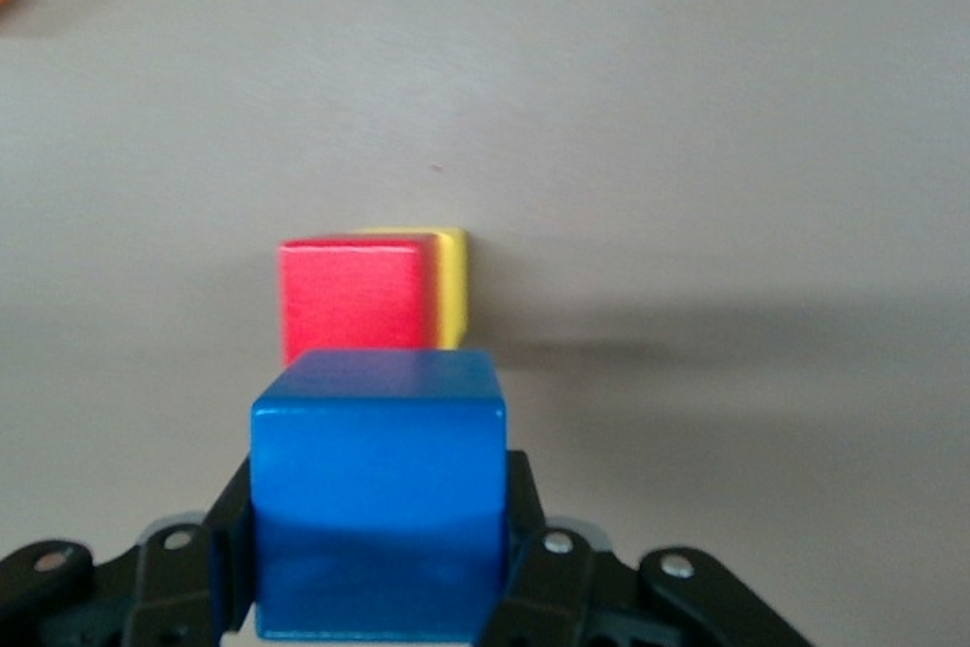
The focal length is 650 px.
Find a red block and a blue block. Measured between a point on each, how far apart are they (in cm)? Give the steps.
Red block: pixel (354, 288), depth ≈ 21.4 cm
Blue block: pixel (376, 443), depth ≈ 12.9 cm
Gap across the image ≈ 3.0 cm
Depth gap = 21.4 - 12.9 = 8.5 cm
Straight-line distance = √(gap across the image² + depth gap²) = √(3.0² + 8.5²) = 9.0 cm
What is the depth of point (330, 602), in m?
0.129
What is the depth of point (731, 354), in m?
0.302
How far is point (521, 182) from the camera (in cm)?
31.1
